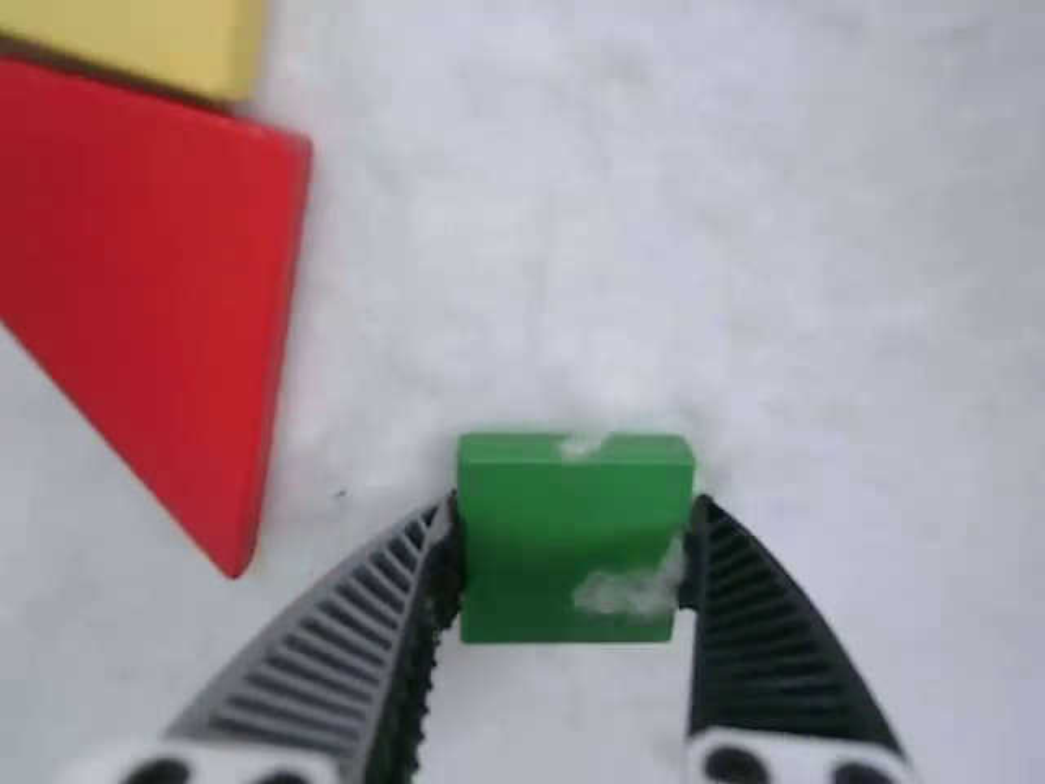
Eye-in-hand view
Would turning the camera left swing it away from or toward the red triangle?
Toward

If columns are counted from the image's left edge, is the thick green square's column number minus the red triangle's positive or negative?
Positive

